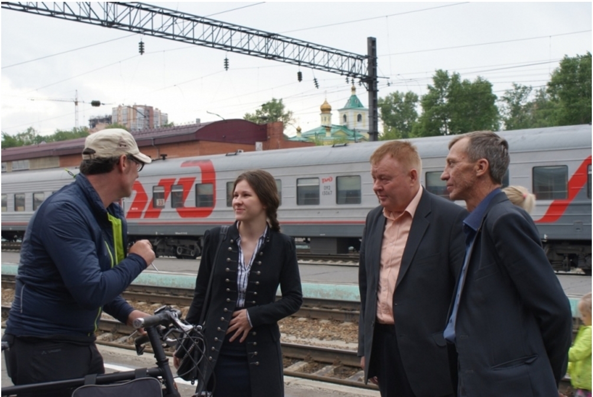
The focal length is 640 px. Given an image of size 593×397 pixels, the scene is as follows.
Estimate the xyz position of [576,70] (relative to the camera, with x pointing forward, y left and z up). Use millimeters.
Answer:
(50938, -22236, 10146)

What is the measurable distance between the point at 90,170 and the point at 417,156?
73.9 inches

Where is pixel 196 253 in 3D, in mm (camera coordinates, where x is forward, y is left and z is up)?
(21719, 3367, -1868)

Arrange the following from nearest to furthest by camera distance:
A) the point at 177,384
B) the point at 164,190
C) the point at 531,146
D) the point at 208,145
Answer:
the point at 177,384 → the point at 531,146 → the point at 164,190 → the point at 208,145

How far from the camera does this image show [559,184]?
1484 cm

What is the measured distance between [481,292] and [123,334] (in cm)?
800

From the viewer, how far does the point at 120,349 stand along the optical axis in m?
8.72

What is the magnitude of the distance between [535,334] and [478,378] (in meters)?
0.32

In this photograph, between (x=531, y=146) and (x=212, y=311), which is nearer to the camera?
(x=212, y=311)

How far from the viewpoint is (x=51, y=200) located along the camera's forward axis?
283cm

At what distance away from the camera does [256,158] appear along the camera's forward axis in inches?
798

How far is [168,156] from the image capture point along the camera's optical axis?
138 ft

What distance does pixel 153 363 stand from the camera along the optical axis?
773 cm

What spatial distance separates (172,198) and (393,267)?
1868 cm

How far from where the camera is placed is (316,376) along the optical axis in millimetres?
6891

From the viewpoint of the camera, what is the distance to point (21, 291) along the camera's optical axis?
286cm

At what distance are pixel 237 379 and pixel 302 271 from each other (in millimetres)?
12053

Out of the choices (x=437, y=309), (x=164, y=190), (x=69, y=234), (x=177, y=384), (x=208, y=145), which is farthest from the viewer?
(x=208, y=145)

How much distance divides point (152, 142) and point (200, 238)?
24846 millimetres

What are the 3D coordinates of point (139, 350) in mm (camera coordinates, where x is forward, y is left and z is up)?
(3082, 753, -727)

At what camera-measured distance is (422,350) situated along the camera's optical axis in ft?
11.4

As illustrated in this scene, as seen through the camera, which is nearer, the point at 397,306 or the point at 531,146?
the point at 397,306

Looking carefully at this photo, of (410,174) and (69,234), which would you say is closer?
(69,234)
